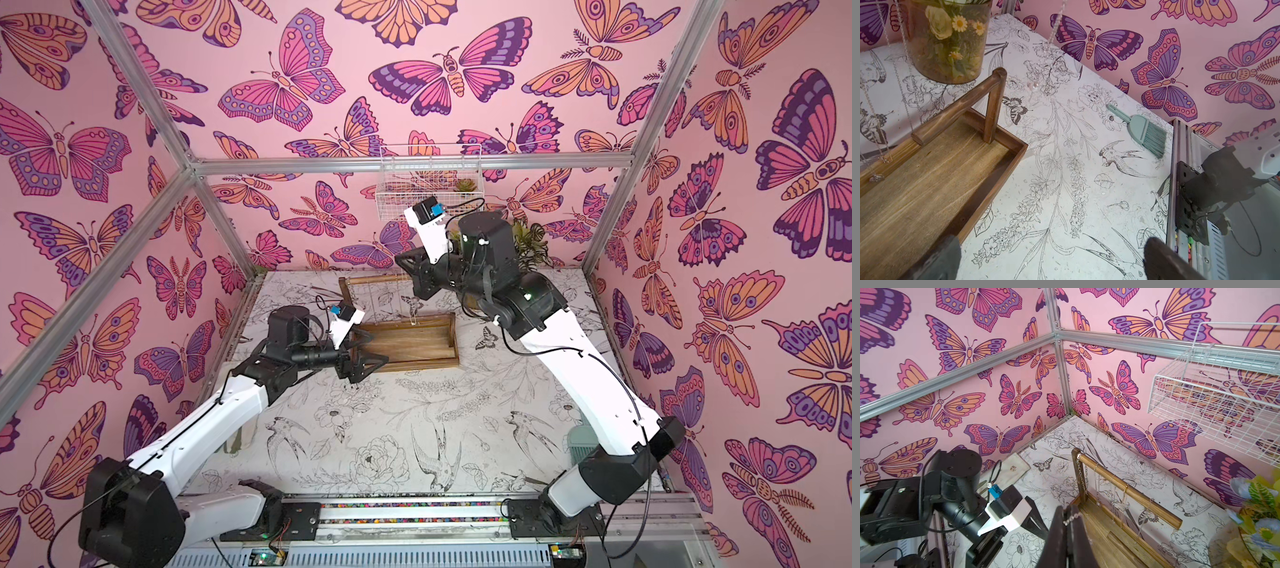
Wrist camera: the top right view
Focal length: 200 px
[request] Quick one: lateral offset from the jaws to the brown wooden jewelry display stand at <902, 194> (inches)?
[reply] left: 8.4in
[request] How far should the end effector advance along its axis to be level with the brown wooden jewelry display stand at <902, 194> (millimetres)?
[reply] about 153mm
